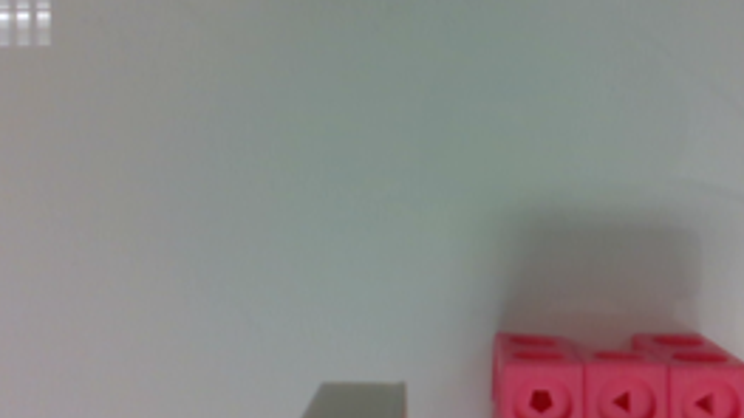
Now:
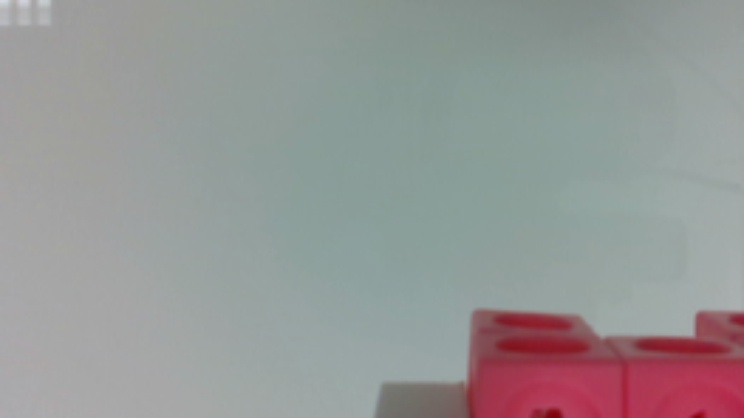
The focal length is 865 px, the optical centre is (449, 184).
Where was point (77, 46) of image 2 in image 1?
[78, 69]
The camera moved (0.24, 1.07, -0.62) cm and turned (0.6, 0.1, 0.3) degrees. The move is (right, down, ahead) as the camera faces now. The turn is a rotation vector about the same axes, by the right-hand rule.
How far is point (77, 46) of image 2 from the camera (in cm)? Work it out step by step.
Match in image 1: (78, 69)
Lens distortion: small
Without the rotation = (78, 69) rotated by (-0.6, -0.1, -0.3) degrees = (76, 80)
Disparity in y = 80 − 46 = 34 px
Pixels from centre = 80 − 184 = -104 px
Depth = (focal length × move down − pixels from centre × move ahead) / disparity = (865 × 1.07 − (-104) × (-0.62)) / 34 = (925.55 − 64.48) / 34 = 861.07 / 34 = 25.3 cm
